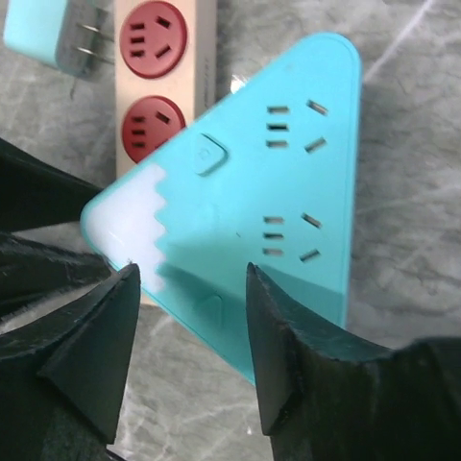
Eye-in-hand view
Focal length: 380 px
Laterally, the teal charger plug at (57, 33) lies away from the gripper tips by 7.8 cm to the left.
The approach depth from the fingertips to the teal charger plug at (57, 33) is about 13.6 cm.
